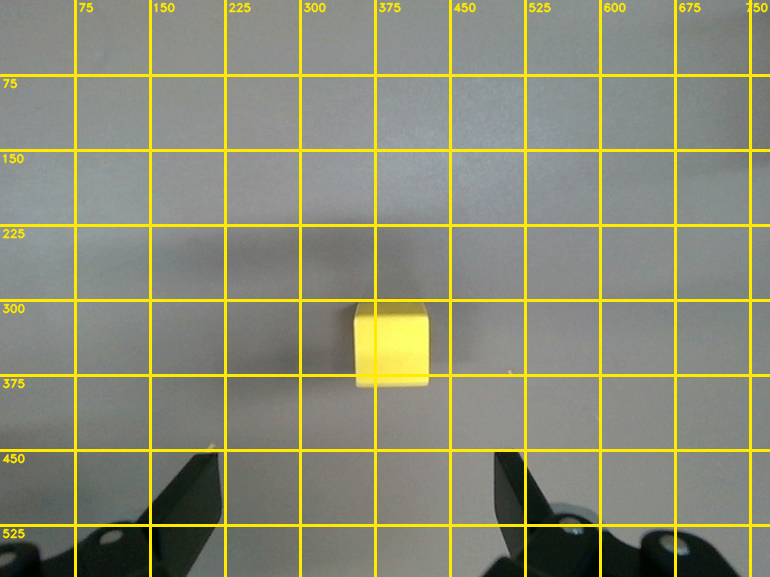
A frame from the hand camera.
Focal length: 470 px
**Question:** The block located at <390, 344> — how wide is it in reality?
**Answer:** About 5.0 cm

